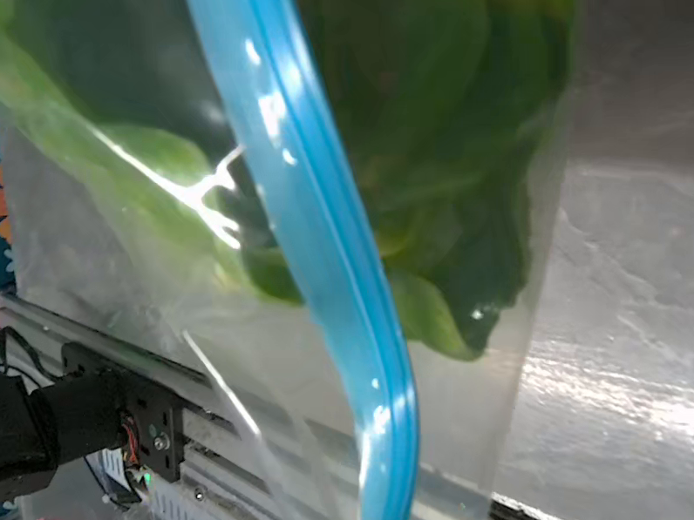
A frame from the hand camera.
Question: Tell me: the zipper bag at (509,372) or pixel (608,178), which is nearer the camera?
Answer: Pixel (608,178) is nearer the lens.

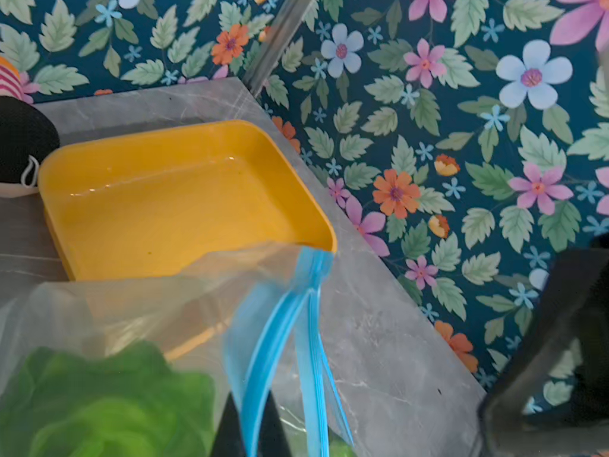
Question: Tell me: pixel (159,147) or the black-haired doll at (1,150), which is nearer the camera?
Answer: The black-haired doll at (1,150) is nearer the lens.

